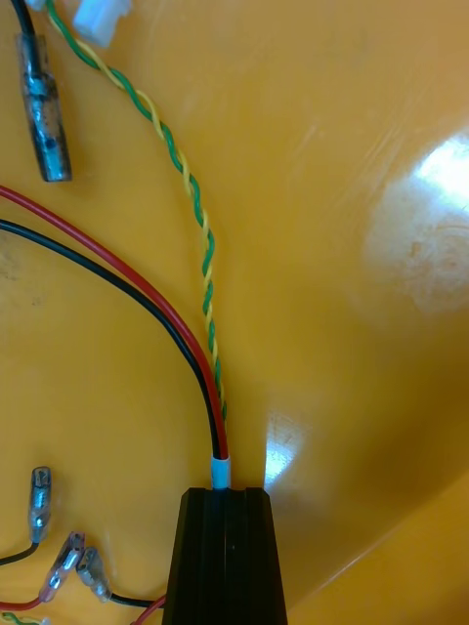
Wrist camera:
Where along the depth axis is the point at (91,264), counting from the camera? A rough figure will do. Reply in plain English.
The range from the camera to the point at (91,264) is 79 millimetres.

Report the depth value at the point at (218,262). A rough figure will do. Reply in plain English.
Measured from the camera, the point at (218,262) is 78 millimetres away.

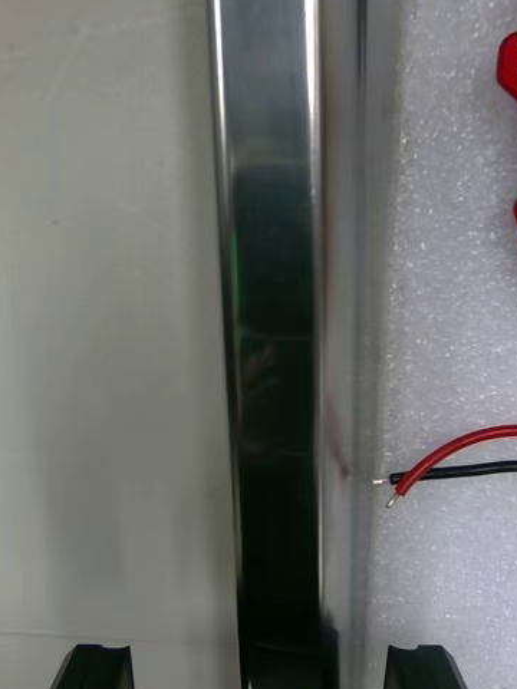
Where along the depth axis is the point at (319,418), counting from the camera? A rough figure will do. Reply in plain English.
The range from the camera to the point at (319,418) is 70 millimetres.

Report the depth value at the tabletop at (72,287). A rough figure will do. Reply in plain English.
Measured from the camera, the tabletop at (72,287) is 97 millimetres away.

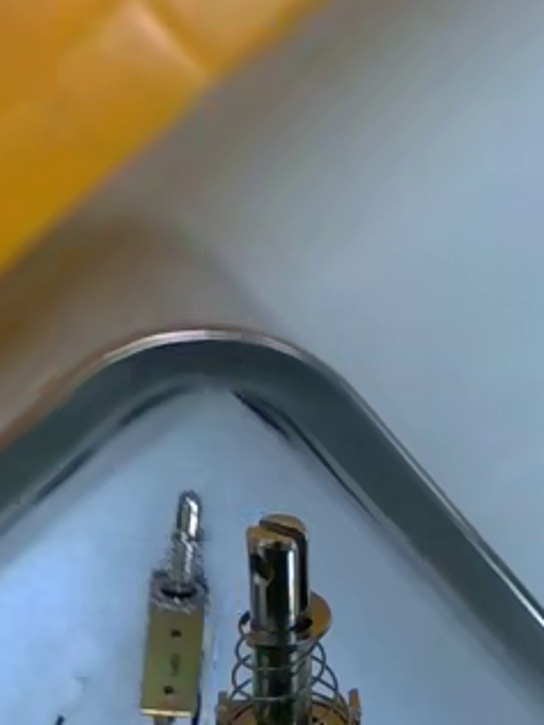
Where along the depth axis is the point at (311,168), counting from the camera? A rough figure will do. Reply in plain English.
The range from the camera to the point at (311,168) is 196 millimetres.

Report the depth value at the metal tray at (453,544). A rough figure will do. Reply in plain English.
Measured from the camera, the metal tray at (453,544) is 189 millimetres away.

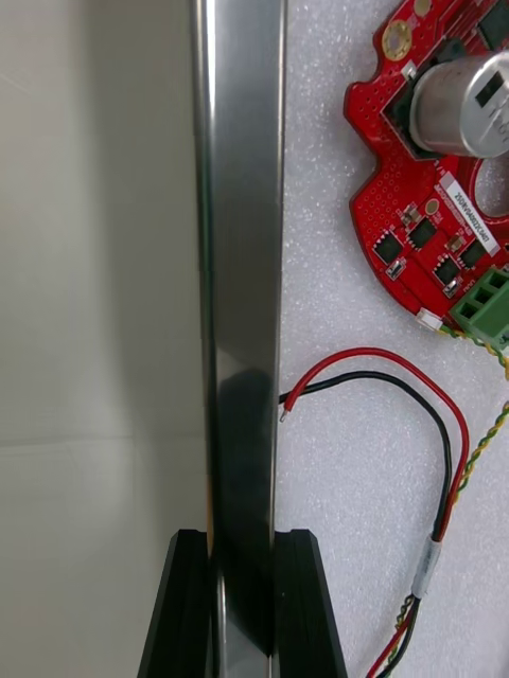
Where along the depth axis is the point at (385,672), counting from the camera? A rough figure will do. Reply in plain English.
The range from the camera to the point at (385,672) is 214 millimetres.

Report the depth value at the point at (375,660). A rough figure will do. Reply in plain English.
Measured from the camera, the point at (375,660) is 210 millimetres away.

